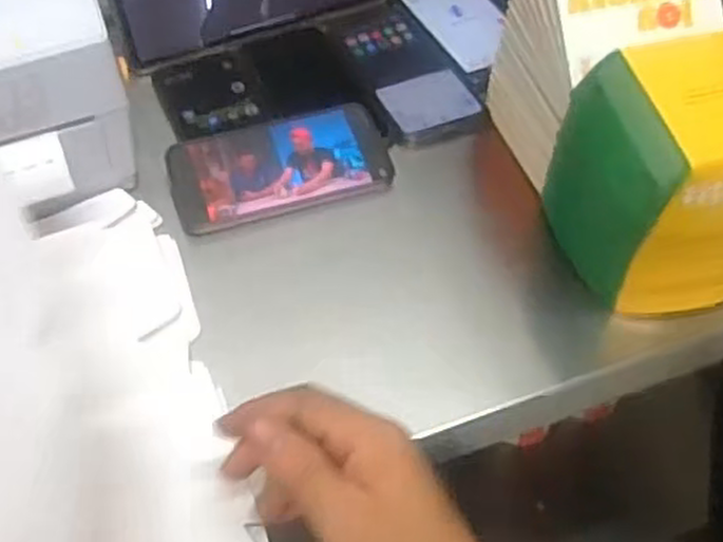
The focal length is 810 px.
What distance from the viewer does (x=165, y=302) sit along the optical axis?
1.748 feet

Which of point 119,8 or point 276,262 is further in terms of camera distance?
point 119,8

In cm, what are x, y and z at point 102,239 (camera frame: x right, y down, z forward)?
(-18.4, -2.3, 55.6)

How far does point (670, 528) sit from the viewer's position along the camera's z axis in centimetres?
108.9

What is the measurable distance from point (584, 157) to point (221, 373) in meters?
0.26

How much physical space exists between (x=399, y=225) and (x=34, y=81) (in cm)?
27.1

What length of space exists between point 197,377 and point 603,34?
1.080 ft

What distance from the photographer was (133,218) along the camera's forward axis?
0.58 meters

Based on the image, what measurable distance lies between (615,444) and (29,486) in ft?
2.76

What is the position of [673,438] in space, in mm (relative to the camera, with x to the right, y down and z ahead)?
(384, 209, 1079)

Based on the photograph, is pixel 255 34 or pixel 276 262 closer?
pixel 276 262

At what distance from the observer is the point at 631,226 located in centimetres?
49.5

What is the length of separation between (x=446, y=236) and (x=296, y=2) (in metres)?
0.28

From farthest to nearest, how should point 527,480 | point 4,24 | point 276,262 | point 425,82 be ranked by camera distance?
point 527,480 → point 425,82 → point 276,262 → point 4,24

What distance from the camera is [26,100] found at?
1.655ft

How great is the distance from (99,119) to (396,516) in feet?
1.11

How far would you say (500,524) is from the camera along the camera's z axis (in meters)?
1.12

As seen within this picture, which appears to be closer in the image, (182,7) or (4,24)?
(4,24)

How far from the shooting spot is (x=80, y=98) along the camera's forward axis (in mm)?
525

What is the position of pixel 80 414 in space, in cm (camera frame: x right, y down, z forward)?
(-16.8, 8.5, 46.7)

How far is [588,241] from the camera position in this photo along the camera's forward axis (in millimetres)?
550

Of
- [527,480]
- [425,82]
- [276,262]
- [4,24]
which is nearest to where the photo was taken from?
[4,24]

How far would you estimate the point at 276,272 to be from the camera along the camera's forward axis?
561 mm
